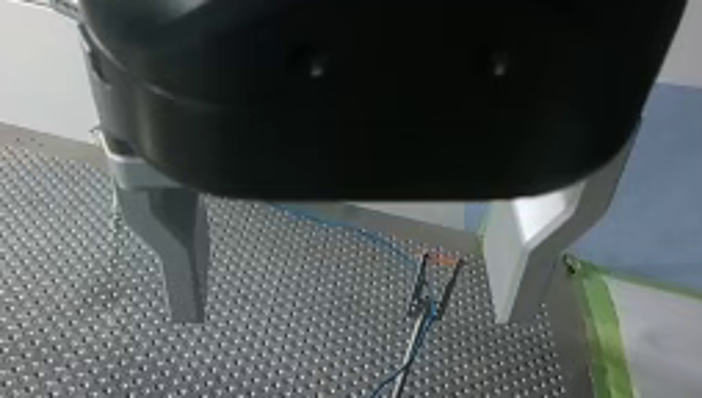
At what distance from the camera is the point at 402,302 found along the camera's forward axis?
0.926m

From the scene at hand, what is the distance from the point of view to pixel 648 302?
1.064 m

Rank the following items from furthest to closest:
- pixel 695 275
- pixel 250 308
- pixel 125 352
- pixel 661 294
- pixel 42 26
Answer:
pixel 42 26 > pixel 695 275 > pixel 661 294 > pixel 250 308 > pixel 125 352

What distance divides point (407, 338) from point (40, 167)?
1.642 ft

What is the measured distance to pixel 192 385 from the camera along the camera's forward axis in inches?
28.54

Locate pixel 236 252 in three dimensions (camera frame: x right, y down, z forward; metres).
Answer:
(-0.130, 0.061, 0.943)

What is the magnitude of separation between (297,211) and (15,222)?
344mm

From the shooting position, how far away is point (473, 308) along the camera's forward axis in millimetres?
952

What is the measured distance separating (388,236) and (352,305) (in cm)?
18.1

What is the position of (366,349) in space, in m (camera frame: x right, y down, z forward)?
(0.016, 0.151, 0.833)

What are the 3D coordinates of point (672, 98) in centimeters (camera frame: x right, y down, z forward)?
(53.5, -16.5, 147.6)

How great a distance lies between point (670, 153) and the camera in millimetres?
1377

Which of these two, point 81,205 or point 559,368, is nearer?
point 559,368

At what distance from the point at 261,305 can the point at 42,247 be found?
240mm

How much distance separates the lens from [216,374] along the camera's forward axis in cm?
74.8

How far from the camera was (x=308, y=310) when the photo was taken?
2.866 ft

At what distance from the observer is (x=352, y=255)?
0.998 meters

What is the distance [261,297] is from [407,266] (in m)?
0.206

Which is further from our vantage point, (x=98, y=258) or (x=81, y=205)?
(x=81, y=205)

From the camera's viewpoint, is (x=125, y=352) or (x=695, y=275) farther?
(x=695, y=275)

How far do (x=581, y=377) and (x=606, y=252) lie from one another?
380 millimetres

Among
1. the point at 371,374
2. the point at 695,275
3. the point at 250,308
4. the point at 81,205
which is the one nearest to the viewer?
the point at 371,374

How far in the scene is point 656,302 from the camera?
3.510ft
